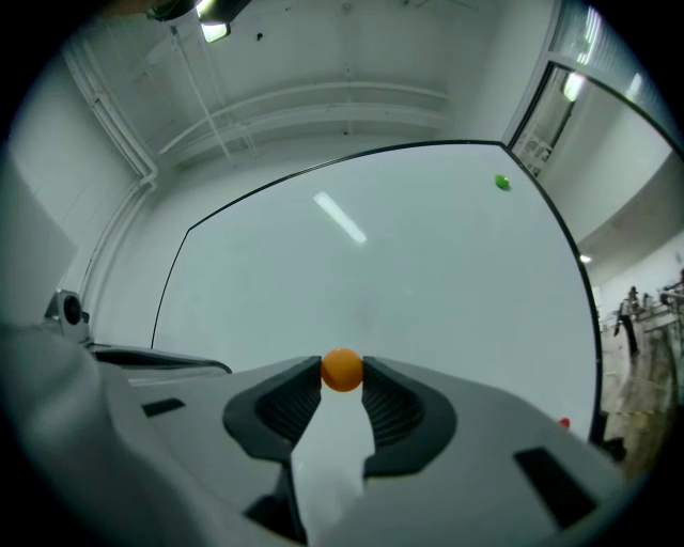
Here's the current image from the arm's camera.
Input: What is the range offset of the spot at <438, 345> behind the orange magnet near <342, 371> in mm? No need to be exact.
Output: 48 millimetres.
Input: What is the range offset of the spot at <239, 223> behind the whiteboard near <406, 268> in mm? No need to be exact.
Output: 189 millimetres.
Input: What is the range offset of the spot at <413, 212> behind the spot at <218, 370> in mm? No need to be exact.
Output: 151 millimetres.
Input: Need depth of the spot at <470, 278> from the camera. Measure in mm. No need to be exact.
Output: 166 millimetres.
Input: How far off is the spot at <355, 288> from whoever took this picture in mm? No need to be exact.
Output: 210 millimetres.
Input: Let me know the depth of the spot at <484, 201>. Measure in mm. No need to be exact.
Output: 196 millimetres.
